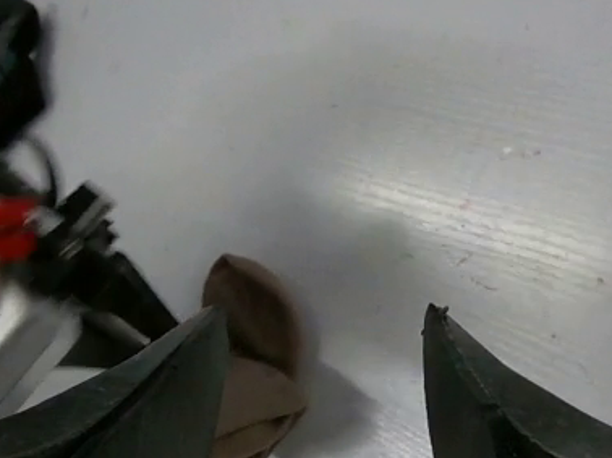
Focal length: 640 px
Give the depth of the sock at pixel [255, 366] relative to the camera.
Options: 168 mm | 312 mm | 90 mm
312 mm
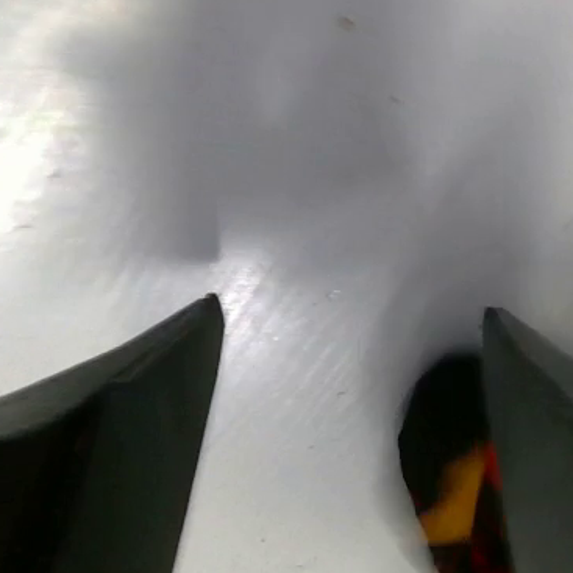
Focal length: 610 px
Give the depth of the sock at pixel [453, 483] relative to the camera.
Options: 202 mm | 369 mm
202 mm
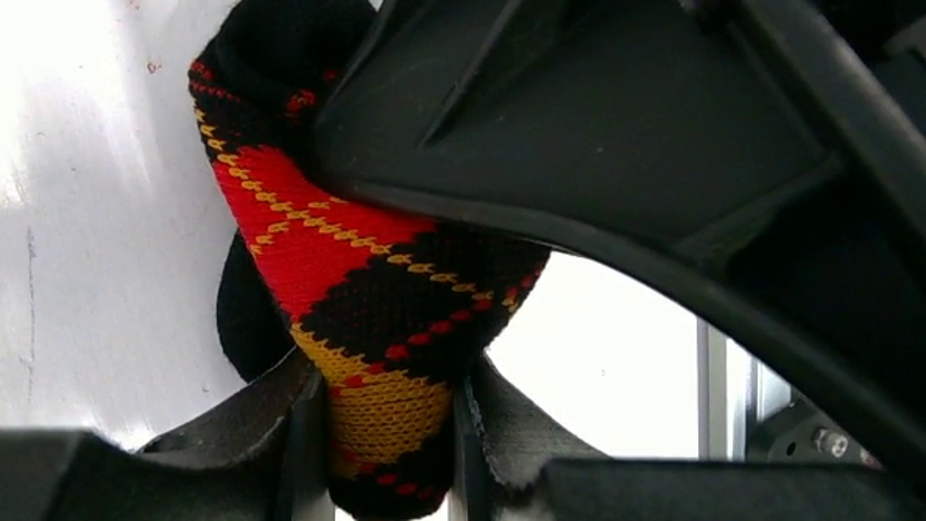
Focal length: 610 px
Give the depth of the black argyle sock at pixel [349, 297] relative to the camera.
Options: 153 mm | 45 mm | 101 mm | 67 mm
101 mm
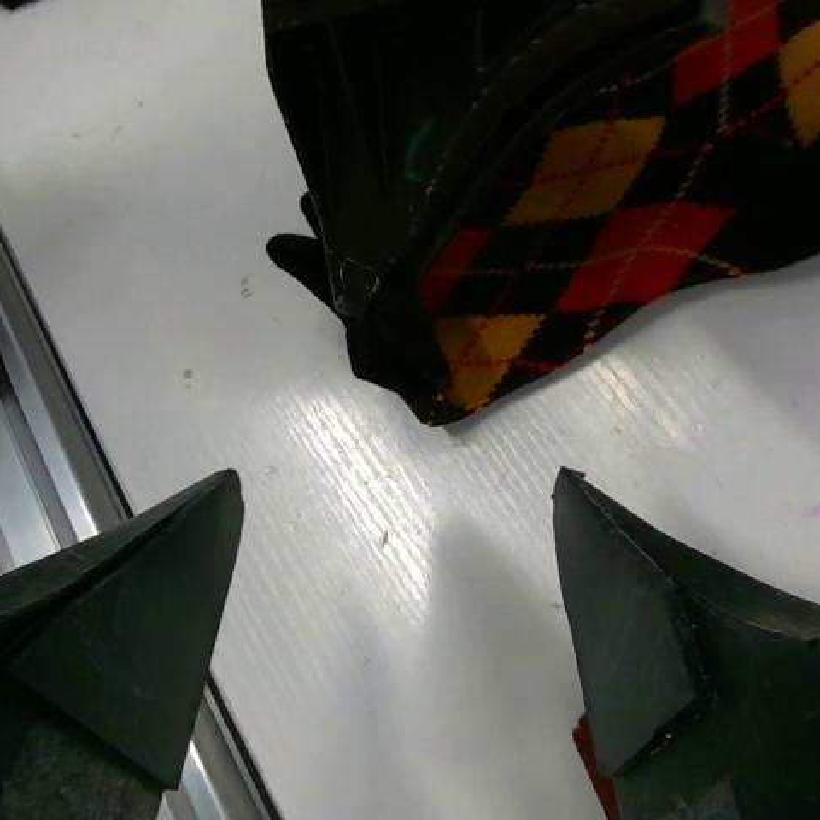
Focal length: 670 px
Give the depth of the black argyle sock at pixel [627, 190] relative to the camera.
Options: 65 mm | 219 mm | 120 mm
219 mm
